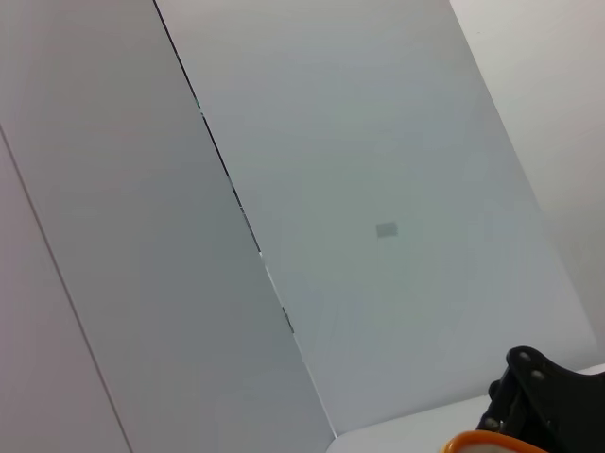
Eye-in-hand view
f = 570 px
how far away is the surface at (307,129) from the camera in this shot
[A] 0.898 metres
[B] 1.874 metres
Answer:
A
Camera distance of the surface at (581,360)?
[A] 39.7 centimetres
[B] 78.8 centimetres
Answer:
B
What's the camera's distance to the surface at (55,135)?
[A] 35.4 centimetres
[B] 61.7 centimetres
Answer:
B
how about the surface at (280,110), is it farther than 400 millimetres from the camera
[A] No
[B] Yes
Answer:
B
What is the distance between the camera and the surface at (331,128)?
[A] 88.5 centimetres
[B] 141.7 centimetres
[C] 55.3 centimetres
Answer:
A
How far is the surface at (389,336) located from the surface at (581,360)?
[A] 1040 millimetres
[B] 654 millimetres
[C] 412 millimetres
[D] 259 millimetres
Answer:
D
